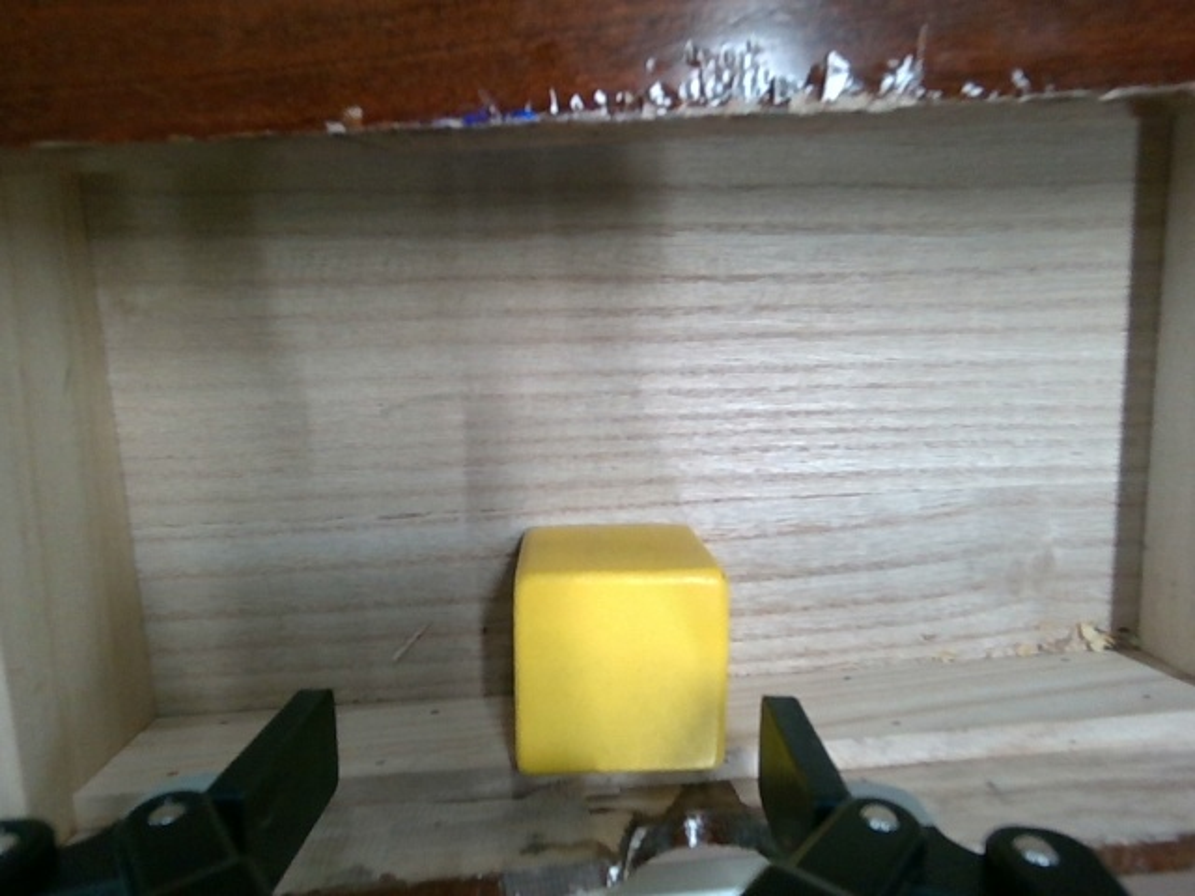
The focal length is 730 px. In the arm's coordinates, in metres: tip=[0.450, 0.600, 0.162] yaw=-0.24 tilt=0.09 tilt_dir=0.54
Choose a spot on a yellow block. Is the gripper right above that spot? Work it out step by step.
Yellow block: at (620, 605)
Going straight down, the gripper lands at: (554, 701)
Error right in the image ≈ 0.016 m
Error up in the image ≈ 0.022 m
Image right, in the arm's axes = (cos(yaw), sin(yaw)) = (cos(-0.24), sin(-0.24)) = (0.971, -0.238)
Image up, in the arm's axes = (-sin(yaw), cos(yaw)) = (0.238, 0.971)
Move = error right × image right + error up × image up = 0.016 × (0.971, -0.238) + 0.022 × (0.238, 0.971) = (0.021, 0.018) m
Target = tip + move = (0.450, 0.600) + (0.021, 0.018) = (0.471, 0.618) m
Distance to move = √(0.021² + 0.018²) = 0.028 m
Lined up (within 0.02 m)? 0.028 ≥ 0.02, so no
